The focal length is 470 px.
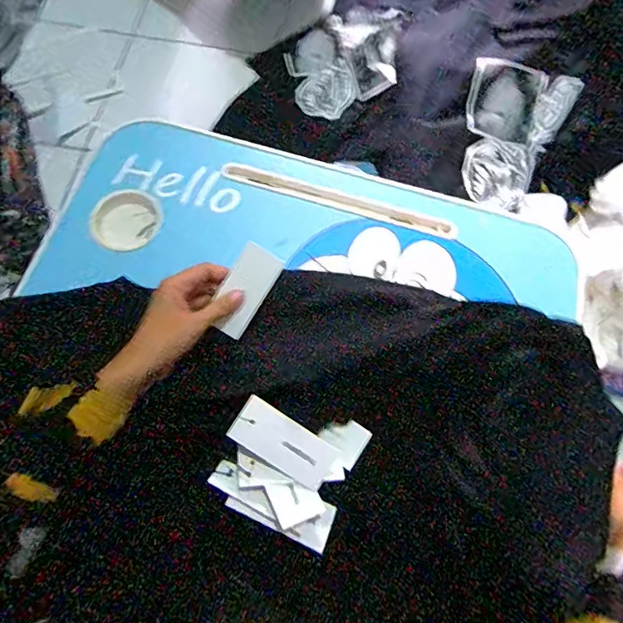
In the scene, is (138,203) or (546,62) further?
(546,62)

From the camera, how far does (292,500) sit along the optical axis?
0.388 m

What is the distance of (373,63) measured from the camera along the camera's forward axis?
0.899 m

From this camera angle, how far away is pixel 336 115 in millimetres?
896

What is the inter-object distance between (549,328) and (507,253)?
3.77 inches

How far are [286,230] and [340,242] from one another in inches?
2.48

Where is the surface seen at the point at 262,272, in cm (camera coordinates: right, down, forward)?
(-4.7, -3.8, 45.2)

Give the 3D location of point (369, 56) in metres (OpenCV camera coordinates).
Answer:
(0.112, -0.492, 0.907)

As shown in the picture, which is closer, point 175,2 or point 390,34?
point 390,34

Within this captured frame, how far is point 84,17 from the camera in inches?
38.02

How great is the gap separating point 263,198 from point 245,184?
0.030m

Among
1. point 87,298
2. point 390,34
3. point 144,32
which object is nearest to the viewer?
point 87,298

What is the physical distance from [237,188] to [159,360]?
0.242m

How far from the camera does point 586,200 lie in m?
0.820

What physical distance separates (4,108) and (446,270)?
737 millimetres

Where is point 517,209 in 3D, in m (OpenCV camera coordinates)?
(0.348, -0.171, 0.791)

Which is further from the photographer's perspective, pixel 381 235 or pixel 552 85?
pixel 552 85

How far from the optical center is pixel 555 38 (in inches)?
31.44

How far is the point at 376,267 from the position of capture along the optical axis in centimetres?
52.8

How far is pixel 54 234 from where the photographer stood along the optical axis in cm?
50.6

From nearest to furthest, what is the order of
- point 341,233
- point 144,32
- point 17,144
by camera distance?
point 341,233 < point 17,144 < point 144,32

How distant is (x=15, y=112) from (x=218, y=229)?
519 mm

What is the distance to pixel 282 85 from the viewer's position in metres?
0.918
